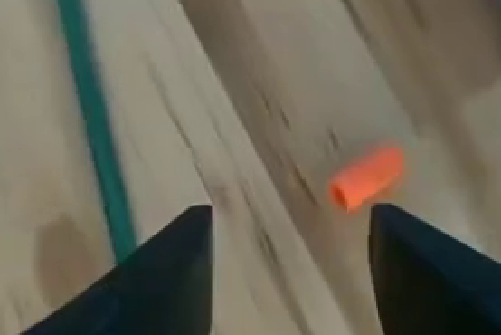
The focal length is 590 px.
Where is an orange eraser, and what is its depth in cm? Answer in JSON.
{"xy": [366, 178], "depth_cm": 17.0}
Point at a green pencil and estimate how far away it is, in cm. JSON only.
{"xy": [84, 73], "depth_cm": 18.0}
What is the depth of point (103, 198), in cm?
17.4
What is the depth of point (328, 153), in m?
0.174
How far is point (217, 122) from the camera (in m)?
0.176
